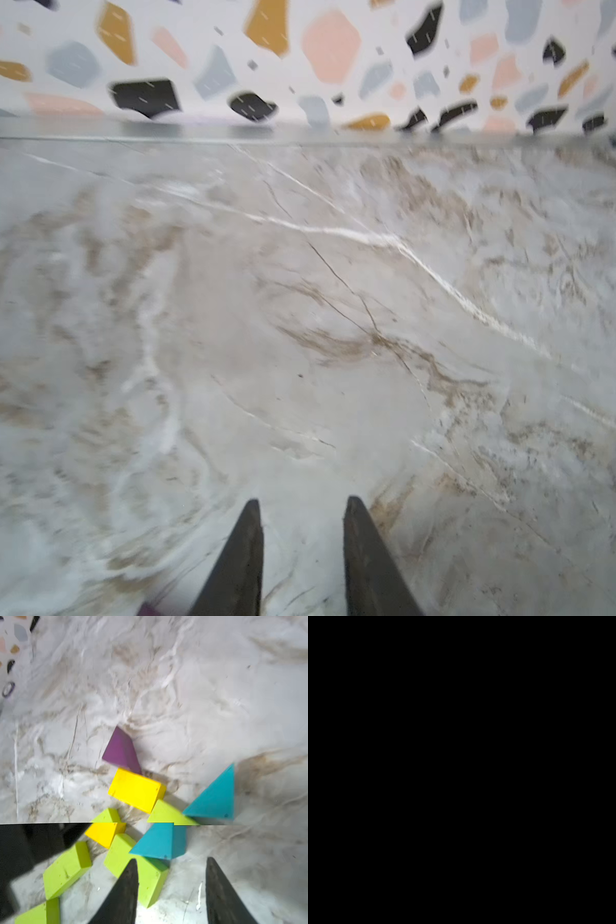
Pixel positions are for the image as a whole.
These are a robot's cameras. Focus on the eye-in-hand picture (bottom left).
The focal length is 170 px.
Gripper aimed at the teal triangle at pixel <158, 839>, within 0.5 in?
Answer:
No
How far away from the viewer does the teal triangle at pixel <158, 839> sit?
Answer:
The teal triangle at pixel <158, 839> sits about 6 in away.
